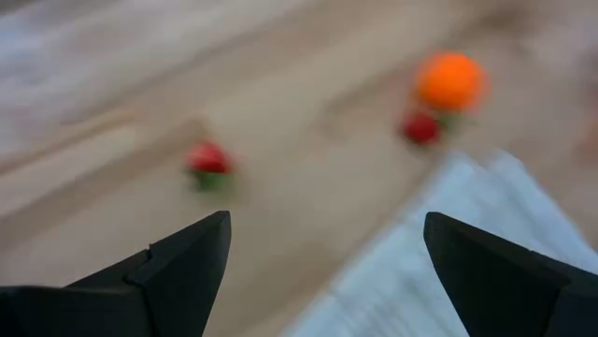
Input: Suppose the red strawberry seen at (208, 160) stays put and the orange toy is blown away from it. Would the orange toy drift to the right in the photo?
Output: yes
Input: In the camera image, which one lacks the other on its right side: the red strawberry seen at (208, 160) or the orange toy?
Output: the orange toy
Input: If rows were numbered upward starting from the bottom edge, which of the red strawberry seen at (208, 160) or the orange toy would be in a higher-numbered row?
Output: the orange toy
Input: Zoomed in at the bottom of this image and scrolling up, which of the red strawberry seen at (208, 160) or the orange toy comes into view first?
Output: the red strawberry
